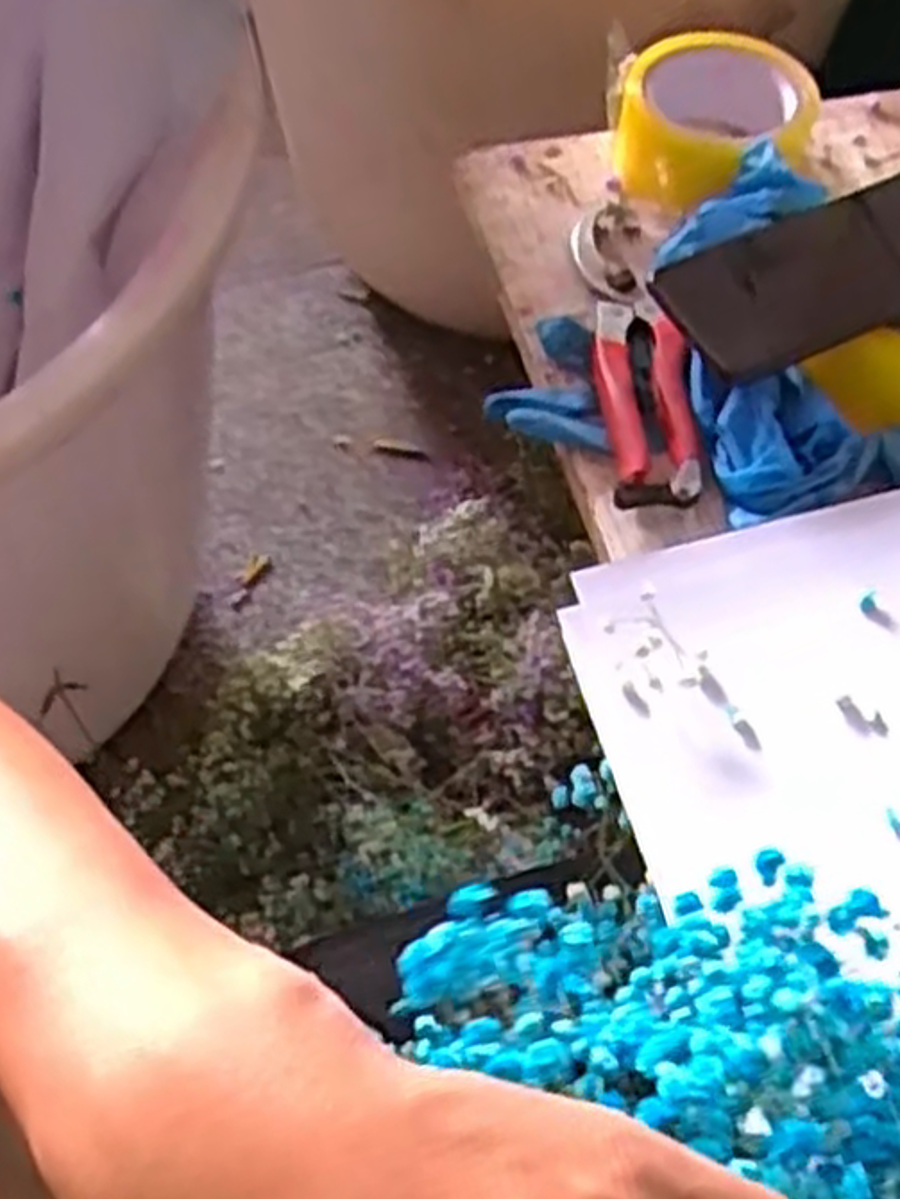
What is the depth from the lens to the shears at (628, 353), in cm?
61.9
